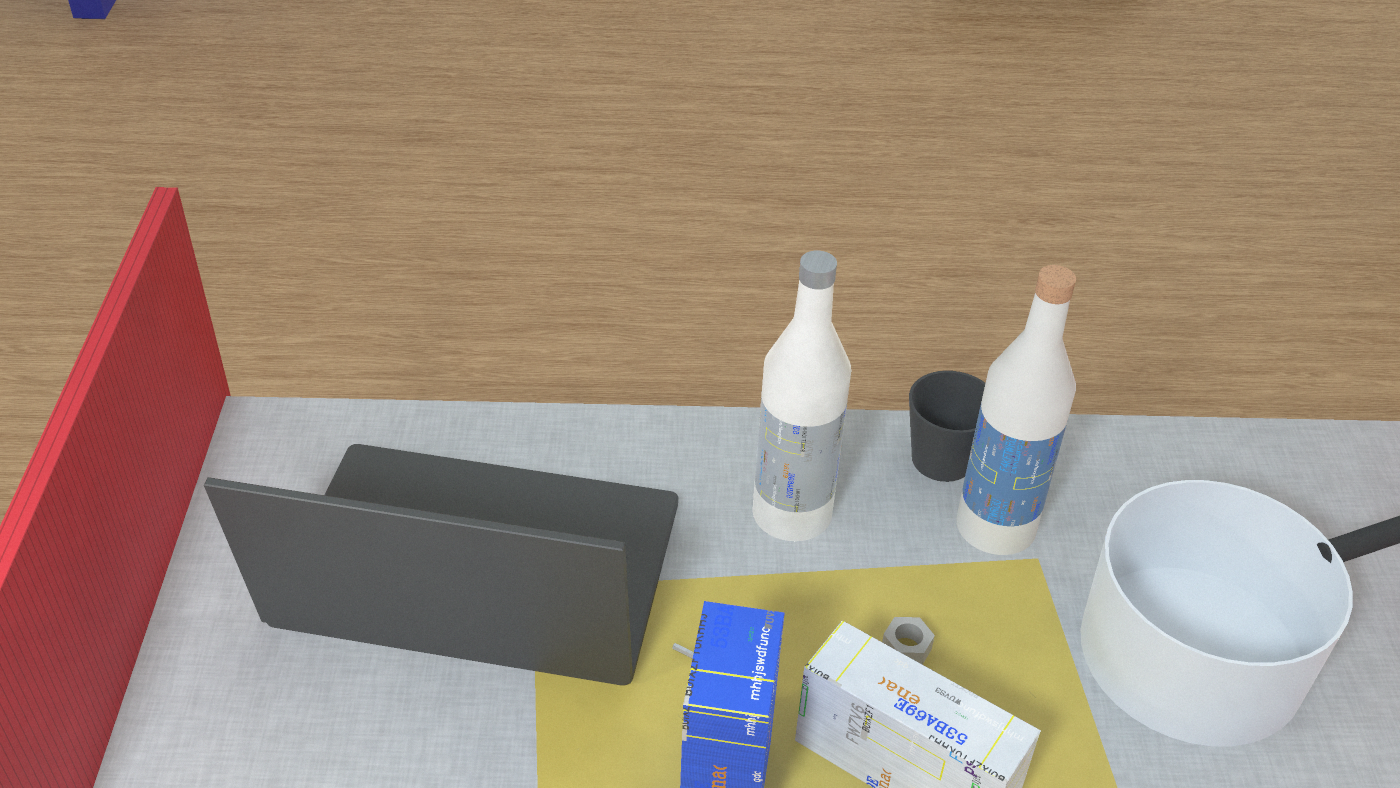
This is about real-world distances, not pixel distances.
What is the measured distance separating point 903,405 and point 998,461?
1.12 metres

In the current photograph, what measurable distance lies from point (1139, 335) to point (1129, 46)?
1002 mm

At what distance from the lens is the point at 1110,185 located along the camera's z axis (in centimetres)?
290.2

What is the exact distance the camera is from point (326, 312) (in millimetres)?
2556

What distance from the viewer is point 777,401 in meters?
1.28

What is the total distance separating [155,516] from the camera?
1312mm

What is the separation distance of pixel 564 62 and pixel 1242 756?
2309 mm

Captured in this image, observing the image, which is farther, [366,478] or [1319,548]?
[366,478]

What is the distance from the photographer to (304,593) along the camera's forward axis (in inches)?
48.90

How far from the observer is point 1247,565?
134.3 centimetres

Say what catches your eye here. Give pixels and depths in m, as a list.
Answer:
- laptop (457, 560): 1.157 m
- pot (1219, 603): 1.348 m

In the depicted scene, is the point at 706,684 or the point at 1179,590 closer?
the point at 706,684

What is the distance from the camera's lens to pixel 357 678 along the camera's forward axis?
1265 mm

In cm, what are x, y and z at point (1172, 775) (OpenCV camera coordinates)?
(38.7, 31.2, 121.9)

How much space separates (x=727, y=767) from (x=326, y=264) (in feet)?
5.82

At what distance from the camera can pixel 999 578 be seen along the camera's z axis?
136.7 cm

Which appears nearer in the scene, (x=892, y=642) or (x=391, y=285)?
(x=892, y=642)

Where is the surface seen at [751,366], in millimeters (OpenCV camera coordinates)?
(86, -46, 2486)
